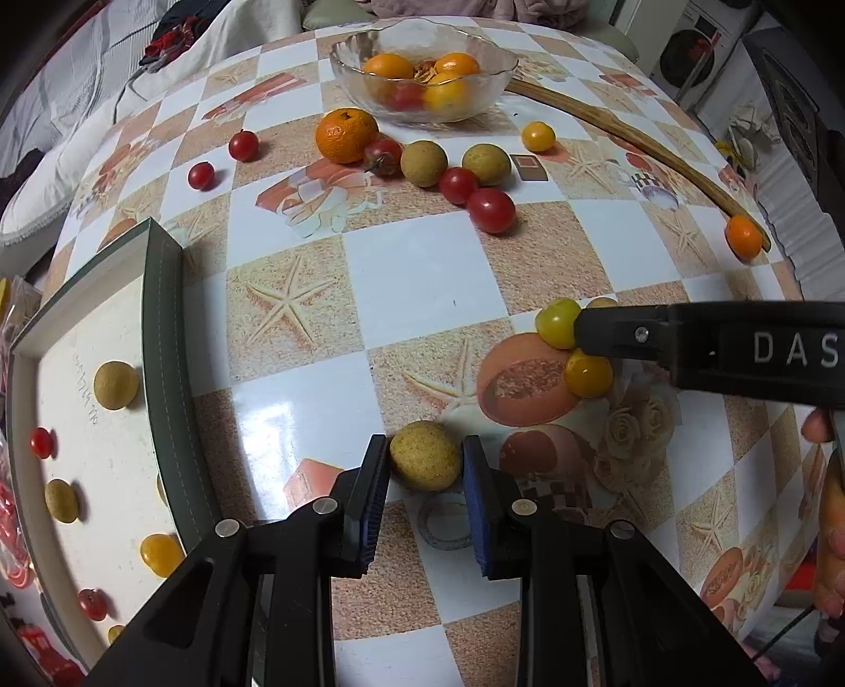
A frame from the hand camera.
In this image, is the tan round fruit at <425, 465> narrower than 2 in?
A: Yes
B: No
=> A: Yes
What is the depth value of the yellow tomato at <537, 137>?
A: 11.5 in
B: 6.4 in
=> B: 6.4 in
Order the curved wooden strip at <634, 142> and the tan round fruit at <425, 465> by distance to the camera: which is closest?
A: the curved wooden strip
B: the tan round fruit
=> B: the tan round fruit
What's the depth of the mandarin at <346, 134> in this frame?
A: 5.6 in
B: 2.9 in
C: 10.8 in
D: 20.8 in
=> A: 5.6 in
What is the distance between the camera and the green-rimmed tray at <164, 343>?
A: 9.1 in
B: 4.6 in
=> B: 4.6 in
